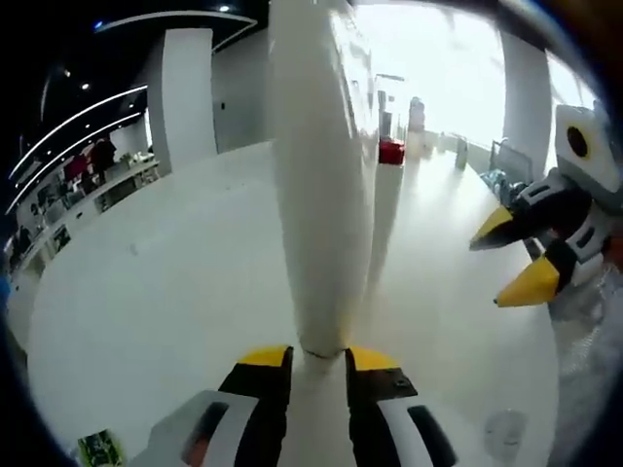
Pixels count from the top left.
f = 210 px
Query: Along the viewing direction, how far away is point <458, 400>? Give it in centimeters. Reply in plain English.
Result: The depth of point <458, 400> is 9.4 cm.
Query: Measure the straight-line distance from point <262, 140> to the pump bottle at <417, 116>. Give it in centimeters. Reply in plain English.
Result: From point <262, 140> to the pump bottle at <417, 116> it is 232.0 cm.
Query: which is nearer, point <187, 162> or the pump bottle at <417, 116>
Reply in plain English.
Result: Comparing how far point <187, 162> and the pump bottle at <417, 116> are from the camera, the nearer is the pump bottle at <417, 116>.
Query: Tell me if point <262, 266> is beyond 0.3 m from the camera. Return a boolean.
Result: False
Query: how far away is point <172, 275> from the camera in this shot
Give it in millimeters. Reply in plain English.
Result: From where the picture was taken, point <172, 275> is about 198 mm away.
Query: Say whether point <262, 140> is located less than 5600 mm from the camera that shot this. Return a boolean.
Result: True
